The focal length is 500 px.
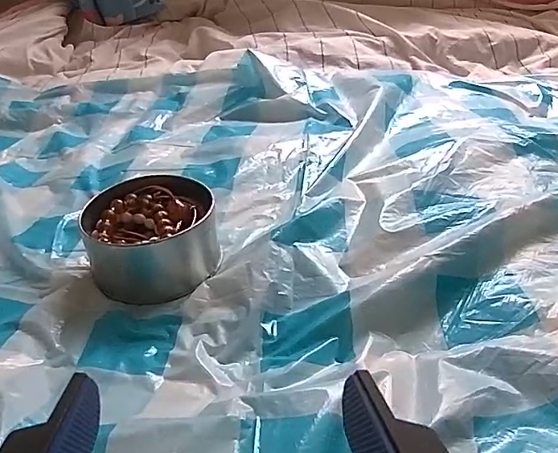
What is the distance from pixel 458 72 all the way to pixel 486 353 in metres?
0.627

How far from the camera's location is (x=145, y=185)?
38.1 cm

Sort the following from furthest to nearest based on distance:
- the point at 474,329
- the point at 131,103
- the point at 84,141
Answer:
the point at 131,103 → the point at 84,141 → the point at 474,329

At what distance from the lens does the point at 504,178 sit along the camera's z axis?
38.8 cm

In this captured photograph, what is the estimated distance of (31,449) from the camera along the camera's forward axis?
0.077 m

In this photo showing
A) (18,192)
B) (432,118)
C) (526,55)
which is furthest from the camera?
(526,55)

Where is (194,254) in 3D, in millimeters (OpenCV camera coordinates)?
(-56, 18, 325)

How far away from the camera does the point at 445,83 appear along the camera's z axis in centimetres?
64.9

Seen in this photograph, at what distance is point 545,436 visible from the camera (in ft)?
0.604

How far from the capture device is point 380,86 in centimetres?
58.5

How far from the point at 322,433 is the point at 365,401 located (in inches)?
4.20

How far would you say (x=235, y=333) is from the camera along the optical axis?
28.6 centimetres

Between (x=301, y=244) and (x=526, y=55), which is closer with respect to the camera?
(x=301, y=244)

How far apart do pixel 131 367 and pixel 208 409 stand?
0.062 meters

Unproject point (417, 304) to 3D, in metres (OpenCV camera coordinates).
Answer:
(0.083, 0.045, 0.284)

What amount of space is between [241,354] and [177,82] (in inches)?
21.12

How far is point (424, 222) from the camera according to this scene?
34.2 cm

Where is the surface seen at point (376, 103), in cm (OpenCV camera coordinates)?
(11.2, -13.9, 54.2)

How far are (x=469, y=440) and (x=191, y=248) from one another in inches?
8.16

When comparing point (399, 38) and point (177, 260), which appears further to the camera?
point (399, 38)

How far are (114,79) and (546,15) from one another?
0.943 m

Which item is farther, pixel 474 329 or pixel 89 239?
pixel 89 239

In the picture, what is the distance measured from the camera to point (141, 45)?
3.017 feet
